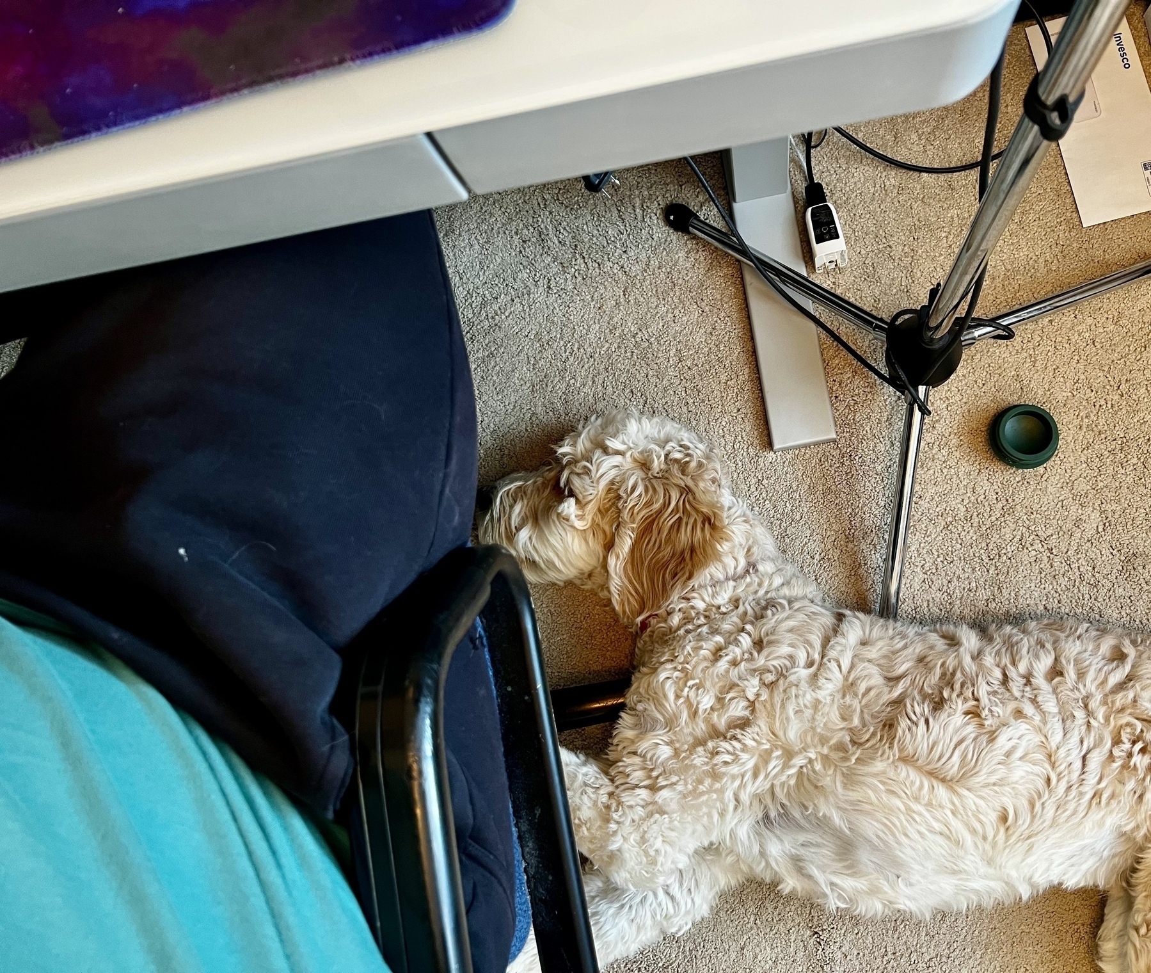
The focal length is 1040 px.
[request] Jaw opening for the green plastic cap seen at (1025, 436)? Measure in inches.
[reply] 2.4
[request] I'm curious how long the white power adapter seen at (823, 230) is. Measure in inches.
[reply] 3.2
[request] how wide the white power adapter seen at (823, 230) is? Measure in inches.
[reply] 1.3
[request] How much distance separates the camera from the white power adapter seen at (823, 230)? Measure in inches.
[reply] 37.6
